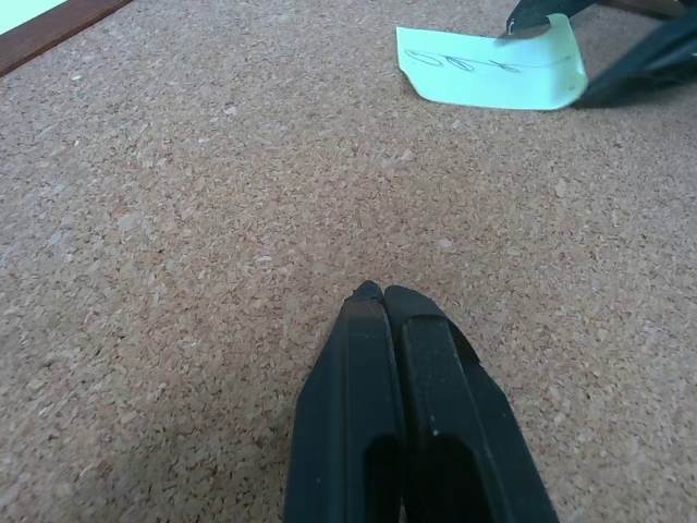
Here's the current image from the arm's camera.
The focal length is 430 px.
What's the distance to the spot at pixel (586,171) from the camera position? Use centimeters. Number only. 13.8
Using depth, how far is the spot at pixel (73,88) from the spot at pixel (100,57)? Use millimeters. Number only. 20
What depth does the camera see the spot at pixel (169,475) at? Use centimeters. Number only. 8.2
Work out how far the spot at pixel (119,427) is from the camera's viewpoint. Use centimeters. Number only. 8.6
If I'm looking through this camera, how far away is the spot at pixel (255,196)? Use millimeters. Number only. 122
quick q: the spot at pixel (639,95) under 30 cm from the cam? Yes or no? yes
